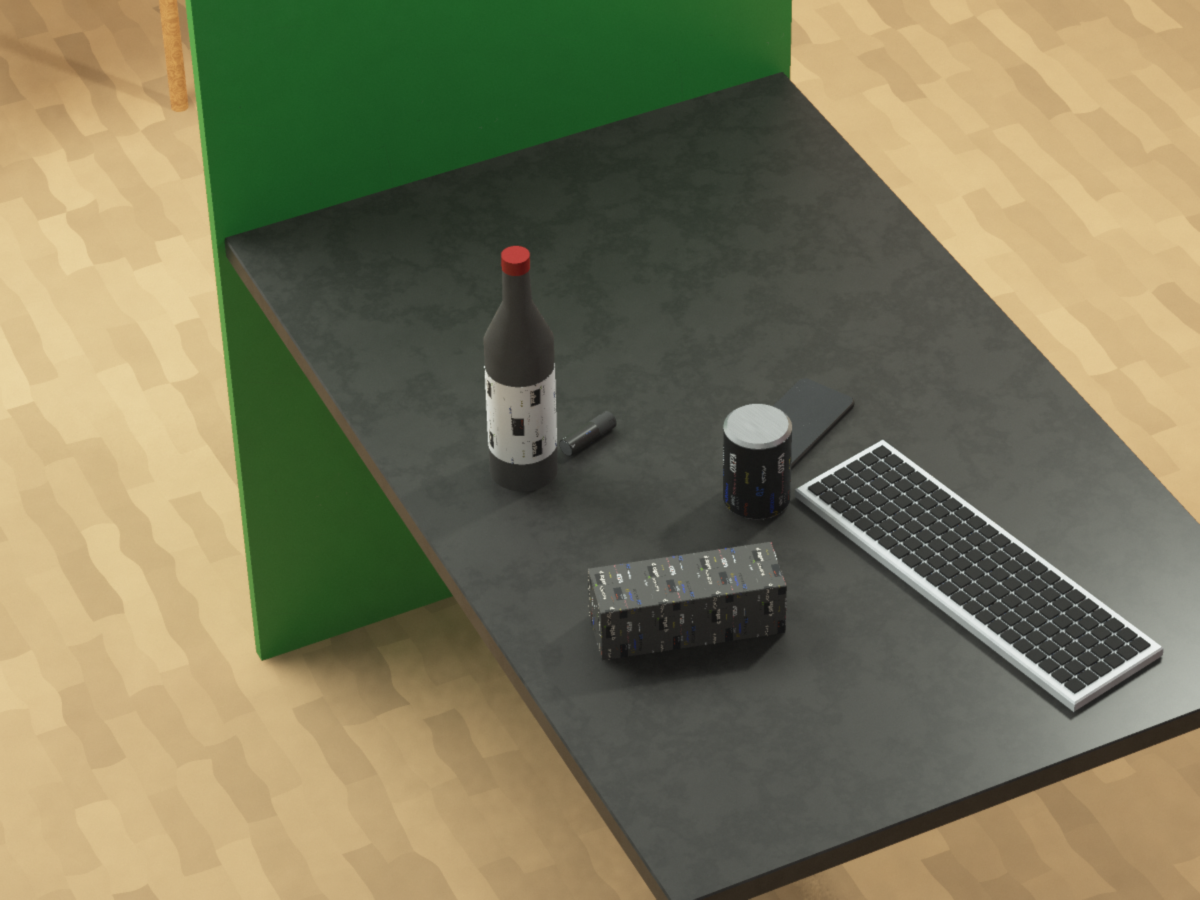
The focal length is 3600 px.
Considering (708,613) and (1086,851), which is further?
(1086,851)

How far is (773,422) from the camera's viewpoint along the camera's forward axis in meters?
3.886

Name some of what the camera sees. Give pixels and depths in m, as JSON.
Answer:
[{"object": "bottle", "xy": [520, 384], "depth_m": 3.872}, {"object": "can", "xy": [757, 461], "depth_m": 3.871}]

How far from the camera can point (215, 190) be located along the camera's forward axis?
428.0cm

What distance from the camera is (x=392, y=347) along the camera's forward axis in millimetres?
4167

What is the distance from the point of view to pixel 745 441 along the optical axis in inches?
152.07

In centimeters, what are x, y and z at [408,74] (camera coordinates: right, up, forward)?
(-22.9, 44.9, 430.6)

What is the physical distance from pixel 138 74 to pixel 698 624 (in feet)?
7.746

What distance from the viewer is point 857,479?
12.972ft

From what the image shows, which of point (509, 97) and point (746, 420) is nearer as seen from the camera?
point (746, 420)

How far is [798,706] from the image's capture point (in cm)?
371.4

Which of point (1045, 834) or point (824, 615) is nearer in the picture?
point (824, 615)

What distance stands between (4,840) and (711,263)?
1.170 m

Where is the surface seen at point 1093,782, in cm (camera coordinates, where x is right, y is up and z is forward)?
(63.0, -42.4, 459.6)

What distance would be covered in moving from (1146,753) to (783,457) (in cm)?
98.2

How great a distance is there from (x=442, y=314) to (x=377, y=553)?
63.6 cm

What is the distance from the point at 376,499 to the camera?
15.432 ft

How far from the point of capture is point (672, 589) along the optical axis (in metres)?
3.750
